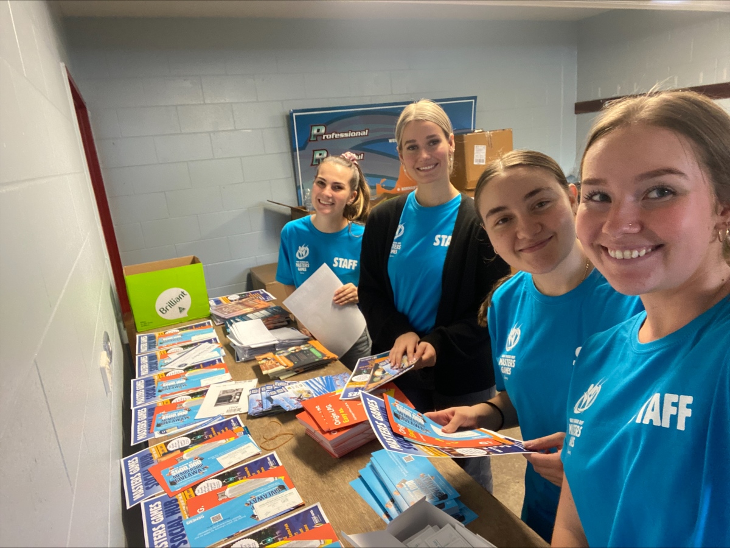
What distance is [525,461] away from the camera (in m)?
2.44

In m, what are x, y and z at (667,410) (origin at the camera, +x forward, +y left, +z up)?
(0.63, -0.43, -0.19)

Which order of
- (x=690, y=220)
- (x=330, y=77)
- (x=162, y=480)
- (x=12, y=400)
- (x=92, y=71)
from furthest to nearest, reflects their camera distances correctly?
(x=330, y=77) > (x=92, y=71) > (x=162, y=480) > (x=690, y=220) > (x=12, y=400)

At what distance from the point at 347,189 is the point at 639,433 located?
69.0 inches

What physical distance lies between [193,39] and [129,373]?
2656 mm

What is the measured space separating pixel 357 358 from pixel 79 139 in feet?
6.10

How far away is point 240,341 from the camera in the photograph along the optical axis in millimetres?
1880

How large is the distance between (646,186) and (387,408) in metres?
0.71

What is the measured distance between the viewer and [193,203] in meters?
3.68

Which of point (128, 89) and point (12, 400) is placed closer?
point (12, 400)

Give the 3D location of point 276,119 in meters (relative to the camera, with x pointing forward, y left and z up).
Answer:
(3.82, 0.76, 1.32)

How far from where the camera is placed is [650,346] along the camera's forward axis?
708mm

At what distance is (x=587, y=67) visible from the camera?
16.6ft

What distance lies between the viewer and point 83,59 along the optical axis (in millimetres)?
3189

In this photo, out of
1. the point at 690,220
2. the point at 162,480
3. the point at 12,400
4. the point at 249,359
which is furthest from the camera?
the point at 249,359

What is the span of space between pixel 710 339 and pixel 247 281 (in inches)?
146

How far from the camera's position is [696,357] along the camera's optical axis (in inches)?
24.5

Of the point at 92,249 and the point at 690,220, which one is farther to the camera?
the point at 92,249

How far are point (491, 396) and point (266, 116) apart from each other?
302 centimetres

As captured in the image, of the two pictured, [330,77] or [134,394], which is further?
[330,77]

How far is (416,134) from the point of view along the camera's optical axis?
1703mm

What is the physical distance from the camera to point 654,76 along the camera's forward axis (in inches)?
180

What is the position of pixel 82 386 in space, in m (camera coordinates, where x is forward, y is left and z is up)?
(0.93, 0.59, -0.23)
